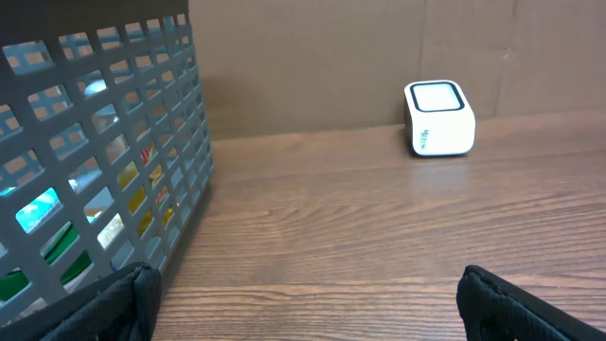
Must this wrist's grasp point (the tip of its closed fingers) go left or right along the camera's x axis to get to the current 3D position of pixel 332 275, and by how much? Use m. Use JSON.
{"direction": "right", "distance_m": 0.029}

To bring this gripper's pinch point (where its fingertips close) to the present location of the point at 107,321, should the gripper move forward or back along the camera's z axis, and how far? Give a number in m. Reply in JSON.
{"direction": "back", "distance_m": 0.019}

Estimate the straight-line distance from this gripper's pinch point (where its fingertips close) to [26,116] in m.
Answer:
0.156

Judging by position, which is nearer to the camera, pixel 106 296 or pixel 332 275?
pixel 106 296

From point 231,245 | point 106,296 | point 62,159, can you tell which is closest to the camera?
point 106,296

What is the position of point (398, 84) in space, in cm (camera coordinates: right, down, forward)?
(17.7, -16.3, 57.8)

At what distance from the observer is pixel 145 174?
24.8cm

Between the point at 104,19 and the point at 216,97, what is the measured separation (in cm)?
42.0

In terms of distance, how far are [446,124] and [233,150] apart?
37.7 cm

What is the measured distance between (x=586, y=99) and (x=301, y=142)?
1.755ft

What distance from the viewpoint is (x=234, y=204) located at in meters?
0.434

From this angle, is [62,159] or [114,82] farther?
[114,82]

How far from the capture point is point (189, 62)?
0.365 meters

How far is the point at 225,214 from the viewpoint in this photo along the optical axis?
0.414 m

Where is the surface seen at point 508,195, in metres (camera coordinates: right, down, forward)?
(0.255, 0.030, 0.380)

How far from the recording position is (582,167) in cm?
41.3

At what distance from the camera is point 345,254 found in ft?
1.077

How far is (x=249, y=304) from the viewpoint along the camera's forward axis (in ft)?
0.941

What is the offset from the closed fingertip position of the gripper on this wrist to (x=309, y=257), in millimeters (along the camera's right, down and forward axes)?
(6, 58, 235)

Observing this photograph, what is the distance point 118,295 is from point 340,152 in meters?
0.474

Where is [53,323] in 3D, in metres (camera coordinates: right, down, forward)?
(-0.049, 0.030, 0.060)

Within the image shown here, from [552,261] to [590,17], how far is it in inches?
18.18

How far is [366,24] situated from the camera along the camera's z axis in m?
0.531

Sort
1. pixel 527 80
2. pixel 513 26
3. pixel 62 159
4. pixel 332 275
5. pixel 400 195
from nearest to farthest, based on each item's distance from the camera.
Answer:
pixel 62 159
pixel 332 275
pixel 400 195
pixel 513 26
pixel 527 80

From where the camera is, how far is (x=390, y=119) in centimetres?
61.2

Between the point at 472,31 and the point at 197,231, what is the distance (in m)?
0.546

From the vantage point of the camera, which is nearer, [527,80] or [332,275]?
[332,275]
